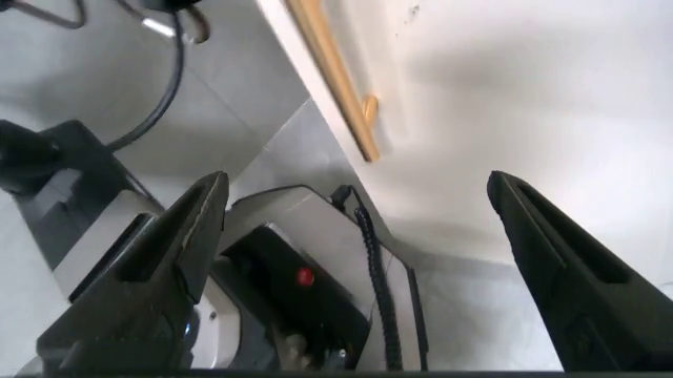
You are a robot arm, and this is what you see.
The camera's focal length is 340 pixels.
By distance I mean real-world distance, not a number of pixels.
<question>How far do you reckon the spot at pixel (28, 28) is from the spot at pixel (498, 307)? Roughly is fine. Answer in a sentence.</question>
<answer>It comes to 92 cm.</answer>
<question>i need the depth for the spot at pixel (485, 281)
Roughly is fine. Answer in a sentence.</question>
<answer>The depth is 69 cm.</answer>
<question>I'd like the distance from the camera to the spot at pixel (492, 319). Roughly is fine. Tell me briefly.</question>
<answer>Maybe 66 cm.</answer>
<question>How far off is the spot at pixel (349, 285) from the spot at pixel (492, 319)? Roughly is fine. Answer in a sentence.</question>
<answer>My estimate is 29 cm.</answer>
